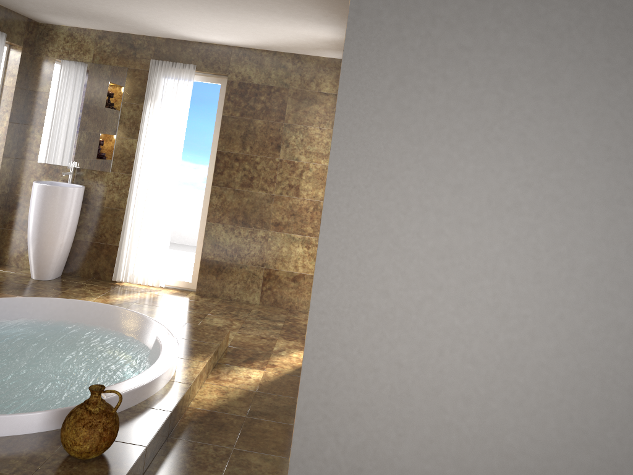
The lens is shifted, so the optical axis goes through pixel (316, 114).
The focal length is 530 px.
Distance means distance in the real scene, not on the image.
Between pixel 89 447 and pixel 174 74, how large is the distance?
377 centimetres

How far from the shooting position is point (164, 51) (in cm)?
548

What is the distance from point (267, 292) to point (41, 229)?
86.4 inches

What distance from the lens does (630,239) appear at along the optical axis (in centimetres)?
140

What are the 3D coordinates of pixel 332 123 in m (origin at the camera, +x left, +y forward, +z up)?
(-0.16, 5.31, -0.09)

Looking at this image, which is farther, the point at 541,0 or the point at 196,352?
the point at 196,352

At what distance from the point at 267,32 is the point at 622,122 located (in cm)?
350

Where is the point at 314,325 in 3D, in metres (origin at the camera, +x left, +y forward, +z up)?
(0.00, 1.43, -0.57)

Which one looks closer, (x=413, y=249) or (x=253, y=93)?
(x=413, y=249)

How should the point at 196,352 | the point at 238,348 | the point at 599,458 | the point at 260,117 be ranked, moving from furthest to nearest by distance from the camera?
the point at 260,117, the point at 238,348, the point at 196,352, the point at 599,458

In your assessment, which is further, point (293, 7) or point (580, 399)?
point (293, 7)

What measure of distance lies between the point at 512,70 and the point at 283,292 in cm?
425

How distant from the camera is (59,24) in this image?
18.2 feet

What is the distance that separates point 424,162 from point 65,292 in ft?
14.5

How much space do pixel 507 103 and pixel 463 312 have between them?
570 millimetres

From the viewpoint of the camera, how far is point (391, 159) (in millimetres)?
1460

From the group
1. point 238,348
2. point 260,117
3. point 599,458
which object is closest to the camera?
point 599,458

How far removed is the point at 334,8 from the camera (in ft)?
11.9

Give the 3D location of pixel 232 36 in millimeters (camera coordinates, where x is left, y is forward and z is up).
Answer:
(786, 4976, 730)

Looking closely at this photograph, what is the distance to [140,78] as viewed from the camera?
547 centimetres

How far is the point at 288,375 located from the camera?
3.62 meters

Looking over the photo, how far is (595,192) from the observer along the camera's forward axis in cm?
142

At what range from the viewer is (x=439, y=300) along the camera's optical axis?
142 cm
